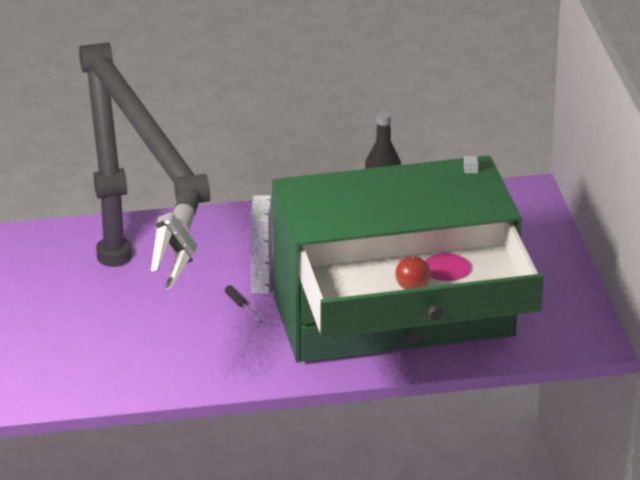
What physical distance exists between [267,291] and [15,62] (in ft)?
8.006

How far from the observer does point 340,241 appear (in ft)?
17.025

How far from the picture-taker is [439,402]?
6301 millimetres

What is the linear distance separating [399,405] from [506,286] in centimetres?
131.0

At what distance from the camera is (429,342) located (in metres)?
5.295

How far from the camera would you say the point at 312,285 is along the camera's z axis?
5.046 metres

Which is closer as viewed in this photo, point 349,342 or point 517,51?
point 349,342

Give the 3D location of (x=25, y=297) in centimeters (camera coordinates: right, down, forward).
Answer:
(-61.0, 11.9, 546.4)

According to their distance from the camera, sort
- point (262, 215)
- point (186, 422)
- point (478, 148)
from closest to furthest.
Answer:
1. point (262, 215)
2. point (186, 422)
3. point (478, 148)

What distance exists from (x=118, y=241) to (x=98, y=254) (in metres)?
0.053

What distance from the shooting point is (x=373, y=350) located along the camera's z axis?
5277mm

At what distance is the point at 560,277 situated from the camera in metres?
5.524

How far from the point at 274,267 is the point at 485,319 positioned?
1.484 ft

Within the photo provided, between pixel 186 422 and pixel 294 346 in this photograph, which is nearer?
pixel 294 346

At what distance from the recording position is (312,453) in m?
6.135

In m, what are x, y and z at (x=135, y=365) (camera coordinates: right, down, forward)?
(-0.368, 0.250, 5.262)

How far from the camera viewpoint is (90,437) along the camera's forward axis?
20.299ft
